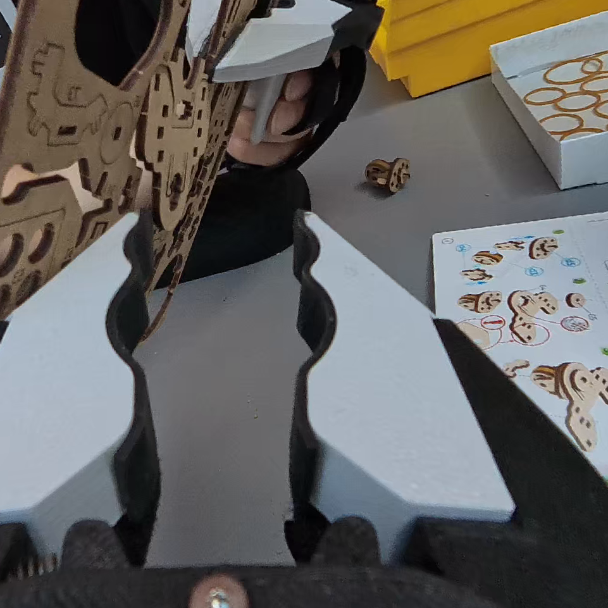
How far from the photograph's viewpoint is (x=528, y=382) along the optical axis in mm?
231

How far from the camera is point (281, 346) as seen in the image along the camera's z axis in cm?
29.7

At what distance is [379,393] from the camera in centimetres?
8.2

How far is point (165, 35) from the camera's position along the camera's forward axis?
0.396 feet

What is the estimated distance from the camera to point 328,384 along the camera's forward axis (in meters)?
0.08

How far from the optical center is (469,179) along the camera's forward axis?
366 mm

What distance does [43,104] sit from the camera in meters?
0.08

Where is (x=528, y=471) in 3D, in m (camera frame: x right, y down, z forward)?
(0.028, 0.021, 0.075)

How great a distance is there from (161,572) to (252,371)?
23.6 cm

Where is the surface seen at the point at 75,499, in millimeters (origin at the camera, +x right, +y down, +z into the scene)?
(-30, 25, 65)

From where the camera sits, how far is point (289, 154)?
0.29 meters

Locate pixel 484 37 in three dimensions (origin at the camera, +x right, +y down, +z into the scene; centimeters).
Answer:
(15.3, -23.4, 44.9)

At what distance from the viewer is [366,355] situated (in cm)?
8.9
